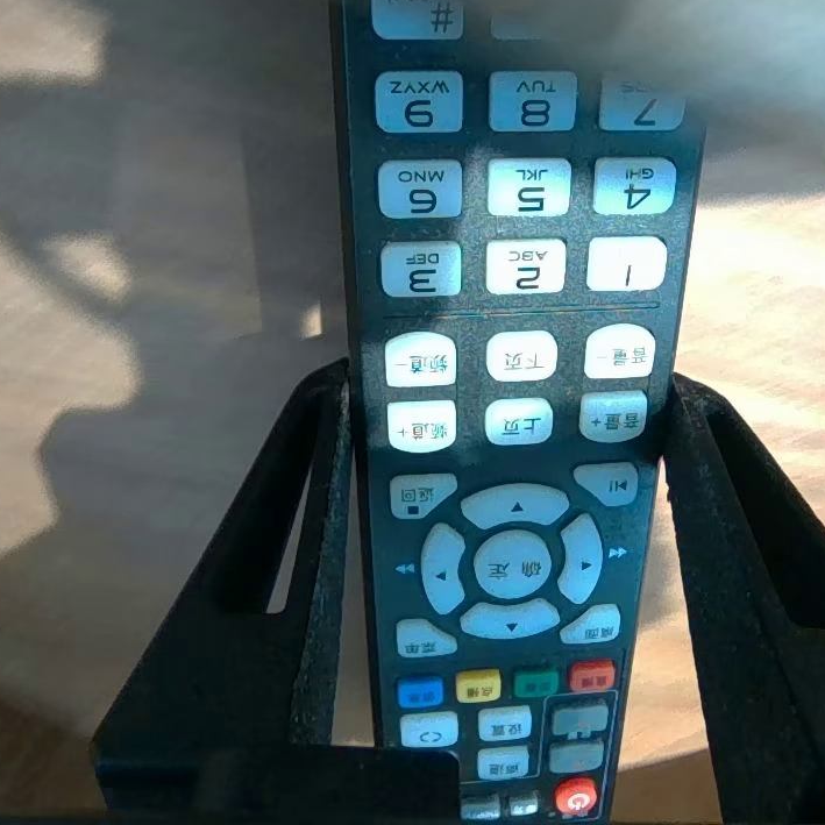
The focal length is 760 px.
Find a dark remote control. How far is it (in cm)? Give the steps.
Position in the image: (518, 335)
Opposite edges: (354, 404), (665, 404)
Apparent size = 665 - 354 = 311 px
Physical size ≈ 5.0 cm
Depth = focal length × physical size / apparent size = 760 × 5.0 / 311 = 12.2 cm
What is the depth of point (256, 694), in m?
0.074
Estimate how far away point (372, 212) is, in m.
0.108
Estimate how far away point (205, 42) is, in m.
0.123
